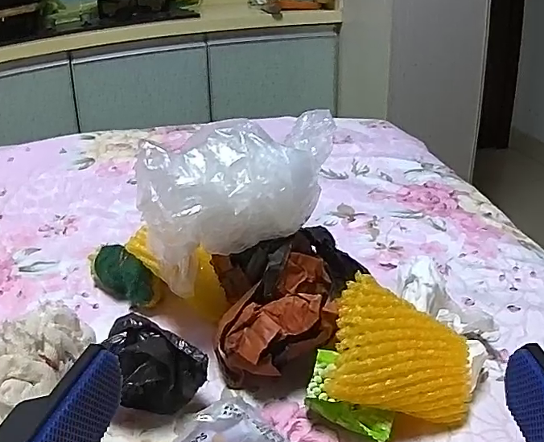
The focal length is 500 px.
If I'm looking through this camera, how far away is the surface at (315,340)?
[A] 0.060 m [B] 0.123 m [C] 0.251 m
C
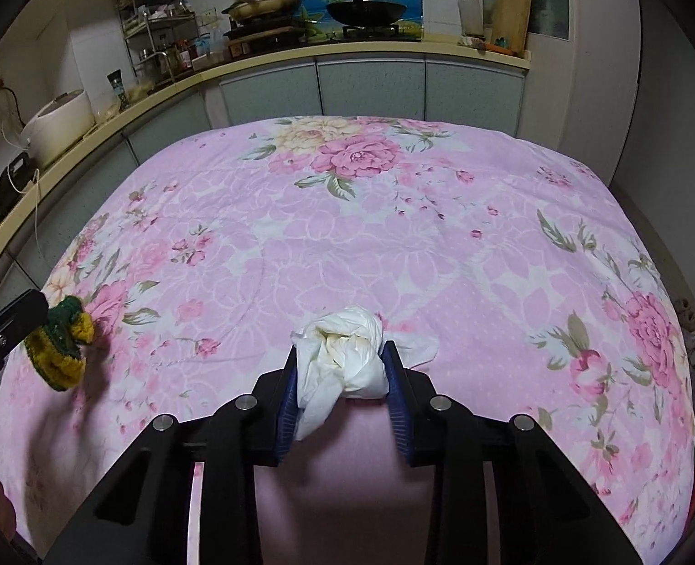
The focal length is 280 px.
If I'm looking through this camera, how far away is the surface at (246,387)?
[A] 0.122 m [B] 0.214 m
A
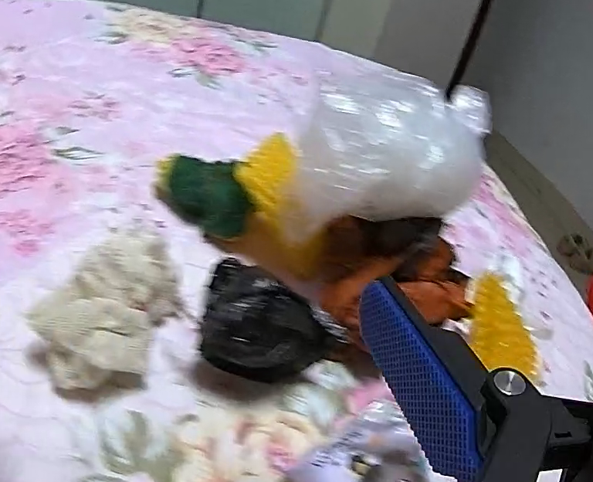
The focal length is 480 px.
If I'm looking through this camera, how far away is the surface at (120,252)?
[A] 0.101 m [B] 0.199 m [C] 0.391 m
B
